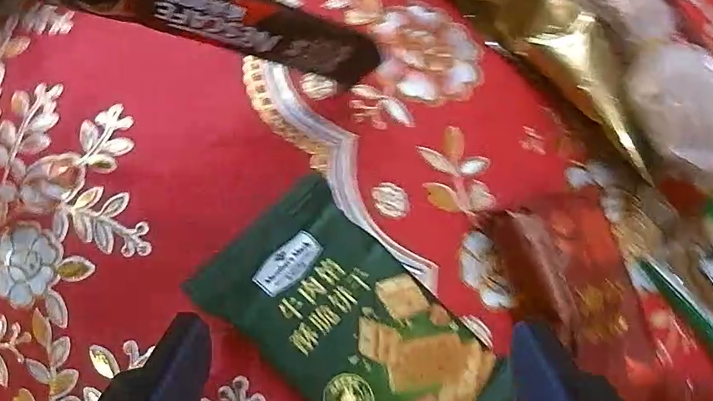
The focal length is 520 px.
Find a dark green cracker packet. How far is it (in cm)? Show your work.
Position in the image: (334, 314)
Endpoints: (303, 395), (417, 283)
Apparent span = √((417 - 303)² + (395 - 283)²) = 160 px
Actual span ≈ 4.6 cm
Depth = focal length × actual span / apparent span = 520 × 4.6 / 160 = 14.9 cm
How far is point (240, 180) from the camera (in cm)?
16.4
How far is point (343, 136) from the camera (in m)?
0.176
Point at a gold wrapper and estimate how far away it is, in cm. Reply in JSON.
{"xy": [538, 20], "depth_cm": 18.2}
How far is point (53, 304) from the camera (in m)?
0.139
